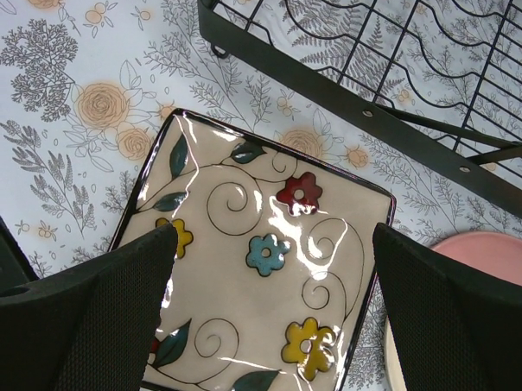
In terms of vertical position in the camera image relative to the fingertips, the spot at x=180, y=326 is further down.
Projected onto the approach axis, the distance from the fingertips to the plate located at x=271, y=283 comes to 4 centimeters.
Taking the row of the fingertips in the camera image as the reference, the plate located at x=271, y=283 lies below it.
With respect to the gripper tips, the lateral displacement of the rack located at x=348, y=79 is 7 centimeters to the right.
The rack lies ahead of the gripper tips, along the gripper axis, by 21 centimeters.
